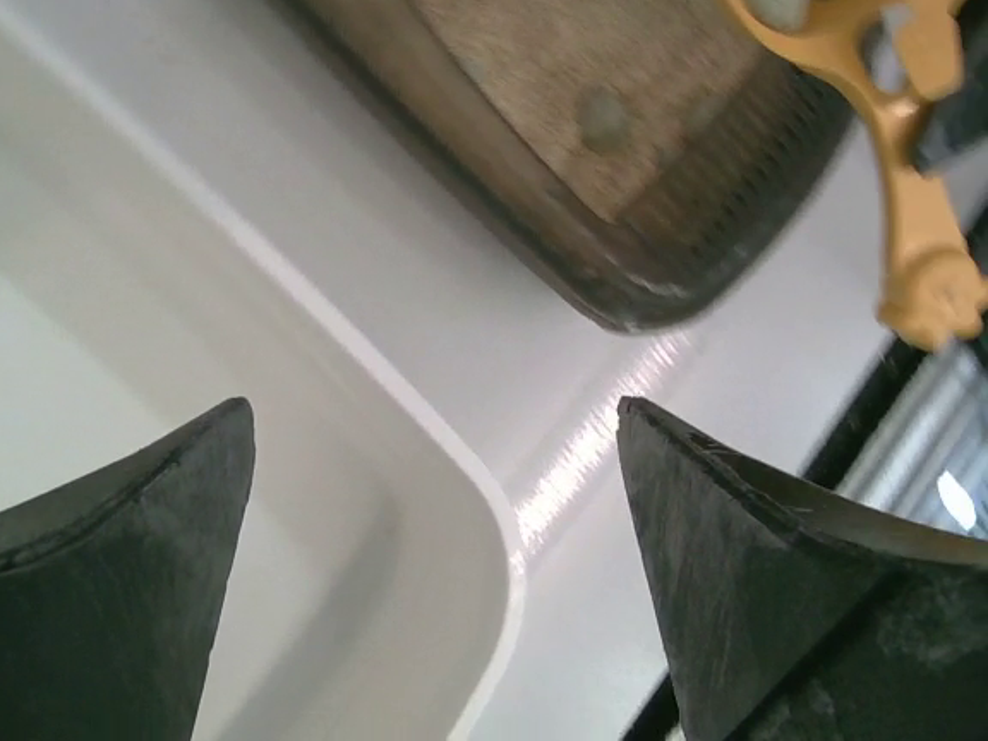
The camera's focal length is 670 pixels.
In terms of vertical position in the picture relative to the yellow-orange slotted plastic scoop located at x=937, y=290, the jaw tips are further down.
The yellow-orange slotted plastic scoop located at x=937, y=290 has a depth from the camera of 26.6 centimetres.
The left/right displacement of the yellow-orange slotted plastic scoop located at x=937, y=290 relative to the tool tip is 20.2 centimetres to the right.
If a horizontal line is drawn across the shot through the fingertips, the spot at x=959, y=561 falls below it.
